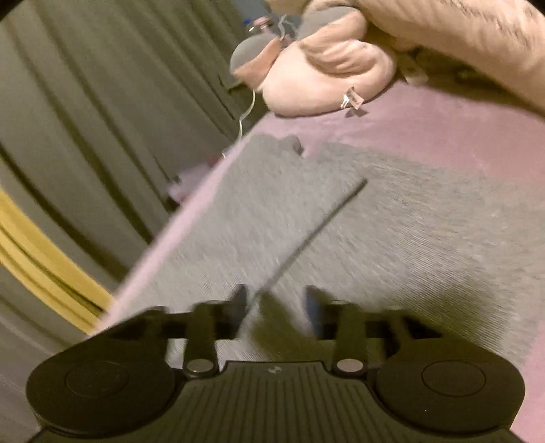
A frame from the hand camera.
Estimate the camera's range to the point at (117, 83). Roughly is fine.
Approximately 36 inches.
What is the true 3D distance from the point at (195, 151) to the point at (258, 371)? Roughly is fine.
Approximately 55 inches.
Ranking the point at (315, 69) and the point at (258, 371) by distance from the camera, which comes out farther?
The point at (315, 69).
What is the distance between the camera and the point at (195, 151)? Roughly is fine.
Approximately 51 inches.
